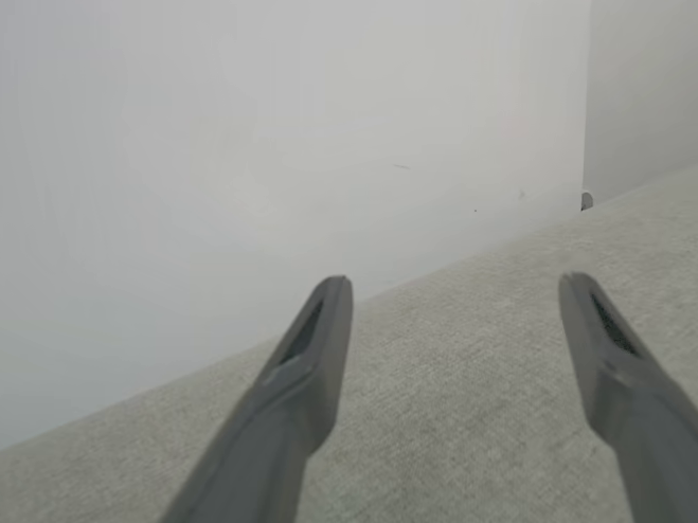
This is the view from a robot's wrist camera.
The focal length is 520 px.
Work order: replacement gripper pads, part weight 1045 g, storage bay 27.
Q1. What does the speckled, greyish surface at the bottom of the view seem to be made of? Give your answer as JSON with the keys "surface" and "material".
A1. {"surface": "speckled greyish surface", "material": "possibly carpet or a similar textured material"}

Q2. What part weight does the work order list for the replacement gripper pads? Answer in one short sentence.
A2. The listed part weight is 1045 g.

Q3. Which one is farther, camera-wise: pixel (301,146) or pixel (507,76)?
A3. Pixel (507,76).

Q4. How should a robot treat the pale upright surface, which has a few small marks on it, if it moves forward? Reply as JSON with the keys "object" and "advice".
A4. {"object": "pale upright surface", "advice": "Approach slowly and avoid scraping or bumping it with the fingertips."}

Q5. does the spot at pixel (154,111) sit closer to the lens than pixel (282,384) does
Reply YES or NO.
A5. NO.

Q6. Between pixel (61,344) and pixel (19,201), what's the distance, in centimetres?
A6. 9.6 cm.

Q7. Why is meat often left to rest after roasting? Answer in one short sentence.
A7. Resting helps the meat hold on to its juices when it is cut.

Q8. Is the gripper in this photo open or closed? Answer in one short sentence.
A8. The gripper is open, with a wide gap between its two fingers.

